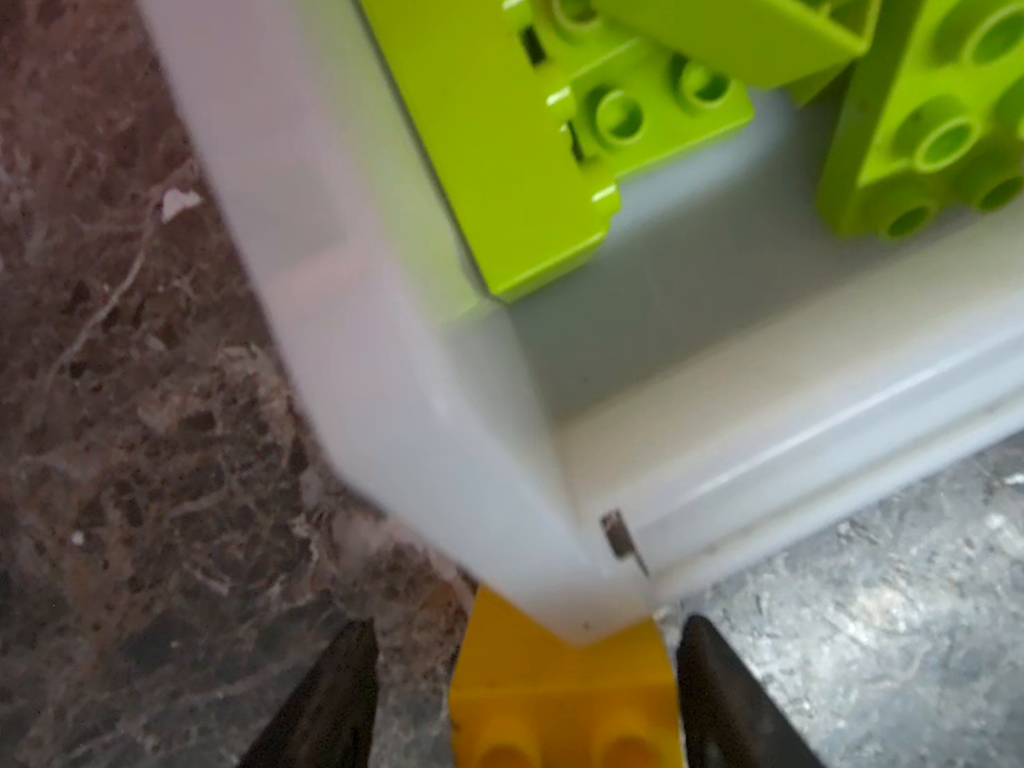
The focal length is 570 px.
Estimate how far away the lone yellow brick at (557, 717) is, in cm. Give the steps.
Physical size ≈ 3.1 cm
Endpoints: (451, 717), (679, 717)
Size in the image = 679 - 451 = 228 px
Distance = focal length * physical size / size in the image = 570 * 3.1 / 228 = 7.8 cm
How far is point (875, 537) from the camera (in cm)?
11.1
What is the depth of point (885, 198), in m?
0.095
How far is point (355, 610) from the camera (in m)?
0.118
